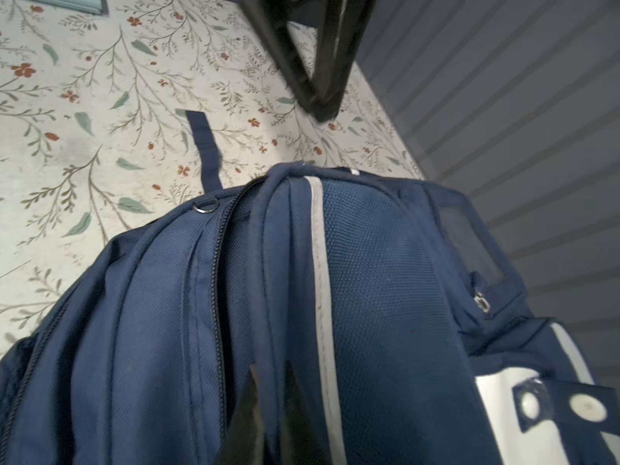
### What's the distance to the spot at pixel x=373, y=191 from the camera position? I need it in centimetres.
It's roughly 13.3 centimetres from the lens.

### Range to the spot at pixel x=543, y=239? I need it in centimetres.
Maybe 46.0 centimetres.

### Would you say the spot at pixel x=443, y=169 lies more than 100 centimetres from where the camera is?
No.

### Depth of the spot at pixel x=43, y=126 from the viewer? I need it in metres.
That's 0.211 metres.

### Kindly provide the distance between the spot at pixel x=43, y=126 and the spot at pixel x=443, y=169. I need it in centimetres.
Roughly 61.3 centimetres in a straight line.

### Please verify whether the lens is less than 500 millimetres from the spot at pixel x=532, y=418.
Yes.

